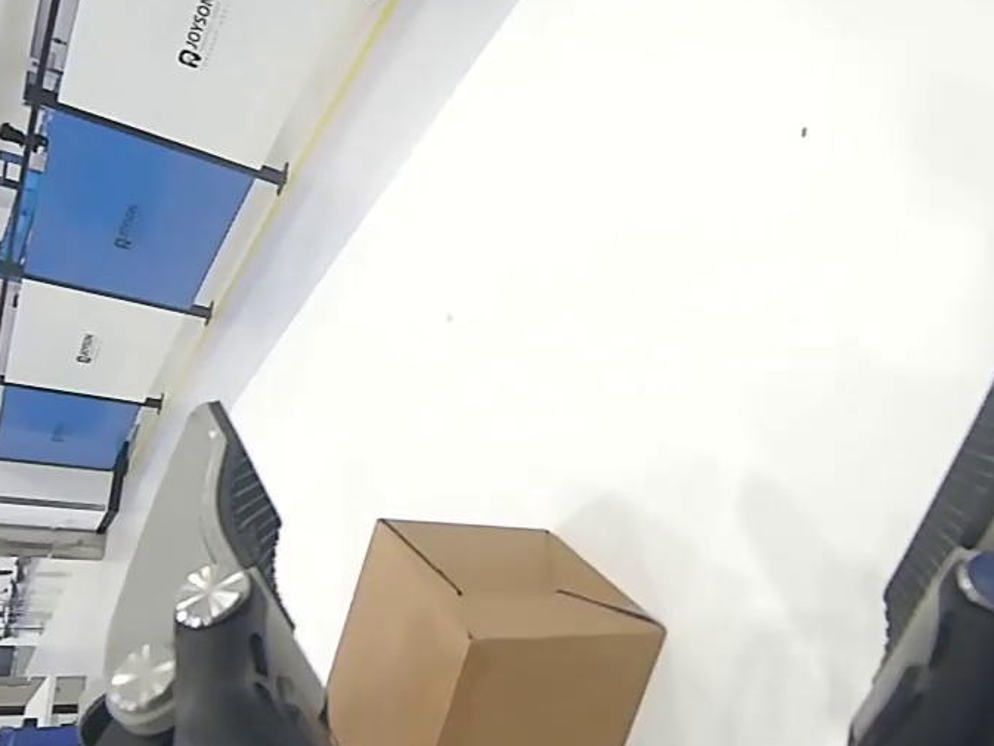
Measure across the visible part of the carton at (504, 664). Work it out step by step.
Actual span ≈ 11.2 cm
Edge pixels: (347, 611), (637, 710)
Apparent span = √((637 − 347)² + (710 − 611)²) = 306 px
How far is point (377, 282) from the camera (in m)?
0.554
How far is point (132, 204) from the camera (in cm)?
396.6
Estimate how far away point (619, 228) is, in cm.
33.1
